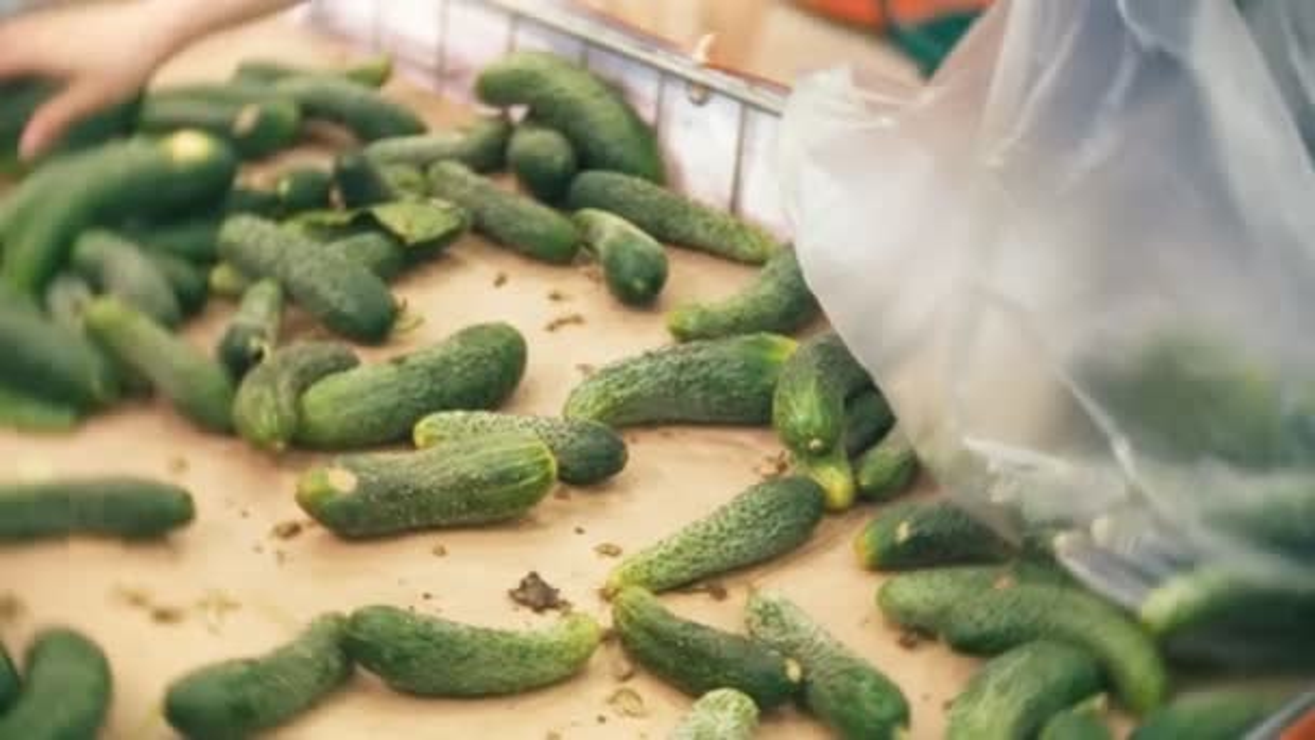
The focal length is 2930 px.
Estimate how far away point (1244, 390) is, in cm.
115.7
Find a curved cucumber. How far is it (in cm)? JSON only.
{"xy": [429, 485], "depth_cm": 119.5}
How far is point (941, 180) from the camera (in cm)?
126.5
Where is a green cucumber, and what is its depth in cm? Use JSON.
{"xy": [1028, 622], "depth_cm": 114.9}
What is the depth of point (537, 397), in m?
1.308
